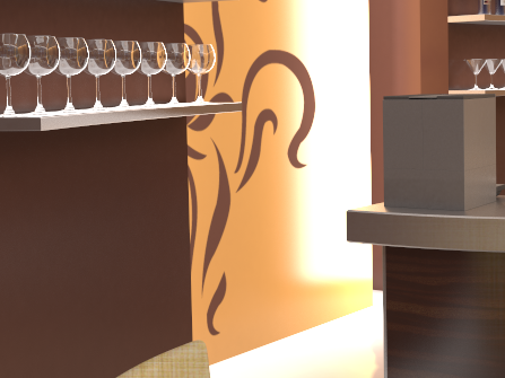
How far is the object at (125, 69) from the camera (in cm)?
330.5
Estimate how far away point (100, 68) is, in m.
3.087
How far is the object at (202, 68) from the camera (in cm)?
377.6
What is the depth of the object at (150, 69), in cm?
346.3
